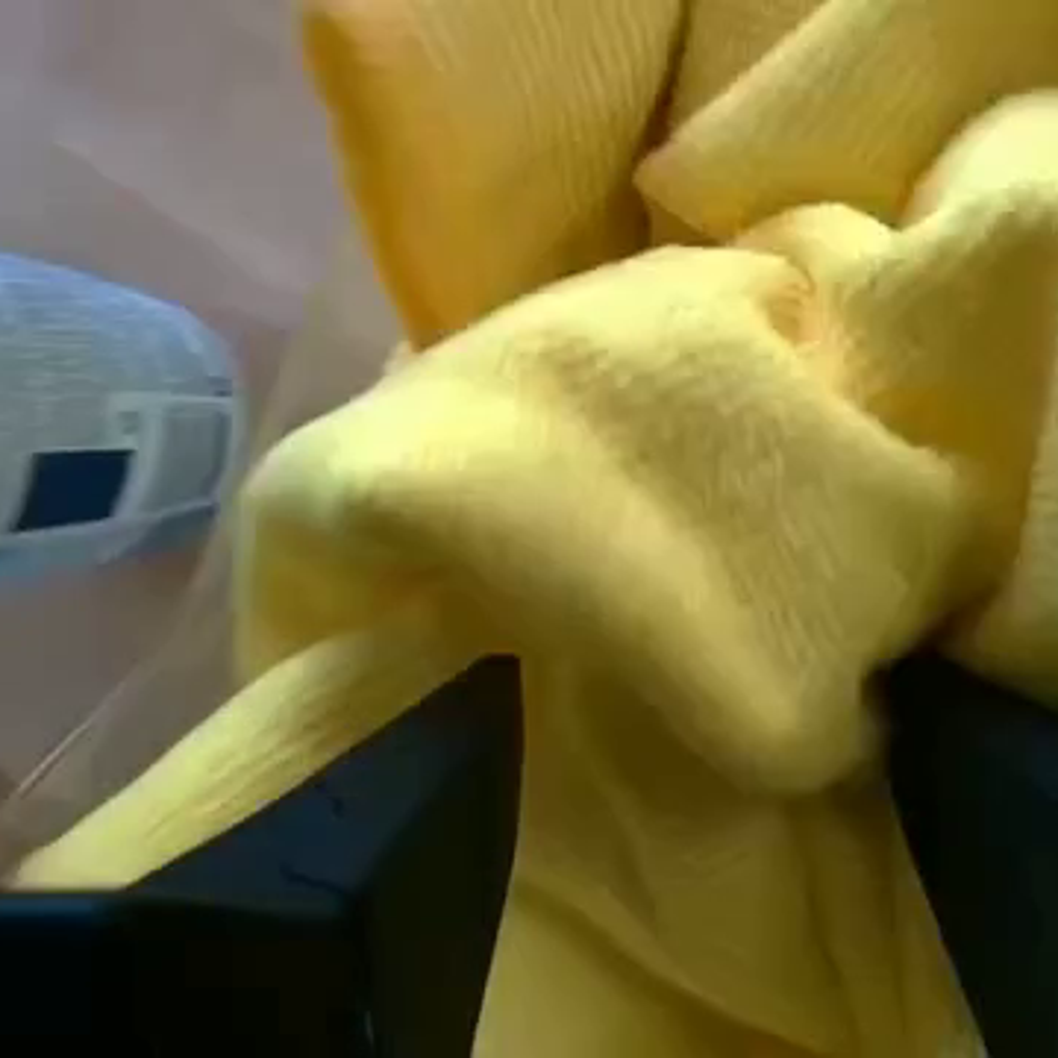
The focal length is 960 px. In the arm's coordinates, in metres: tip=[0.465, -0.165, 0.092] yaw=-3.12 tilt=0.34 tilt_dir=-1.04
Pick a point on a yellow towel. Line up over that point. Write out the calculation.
Yellow towel: at (703, 662)
Going straight down, the gripper lands at: (718, 695)
Gap right in the image ≈ -0.001 m
Gap up in the image ≈ 0.007 m
Image right, in the arm's axes = (cos(yaw), sin(yaw)) = (cos(-3.12), sin(-3.12)) = (-1.000, -0.022)
Image up, in the arm's axes = (-sin(yaw), cos(yaw)) = (0.022, -1.000)
Move = gap right · image right + gap up · image up = -0.001 · (-1.000, -0.022) + 0.007 · (0.022, -1.000) = (0.001, -0.007) m
Goal = tip + move = (0.465, -0.165) + (0.001, -0.007) = (0.466, -0.172) m
Distance to move = √(0.001² + (-0.007)²) = 0.007 m
Lined up before moving (within 0.02 m)? 0.007 < 0.02, so yes
